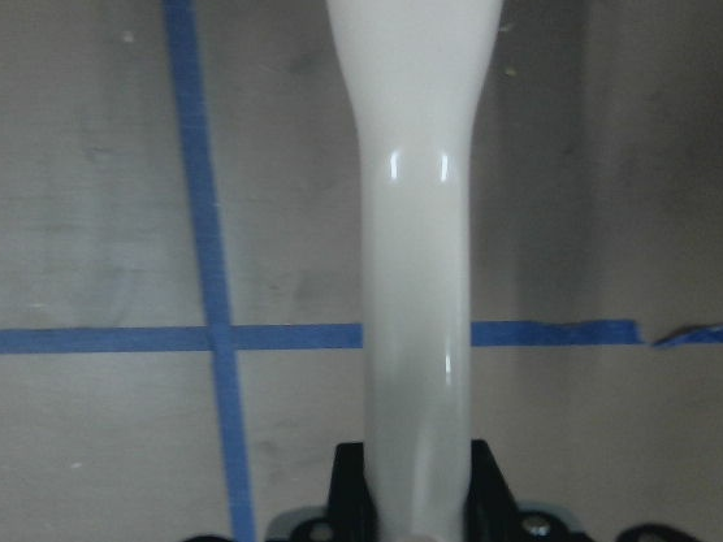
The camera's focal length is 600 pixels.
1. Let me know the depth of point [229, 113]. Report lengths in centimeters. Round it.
Point [229, 113] sits about 20 cm away.
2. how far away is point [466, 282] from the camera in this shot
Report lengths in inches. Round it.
Maybe 5 in.
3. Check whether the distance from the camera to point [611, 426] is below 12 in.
yes
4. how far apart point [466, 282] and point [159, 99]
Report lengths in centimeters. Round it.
It's about 13 cm.
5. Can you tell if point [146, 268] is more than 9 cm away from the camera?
yes
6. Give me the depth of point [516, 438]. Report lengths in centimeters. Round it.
Its depth is about 24 cm.
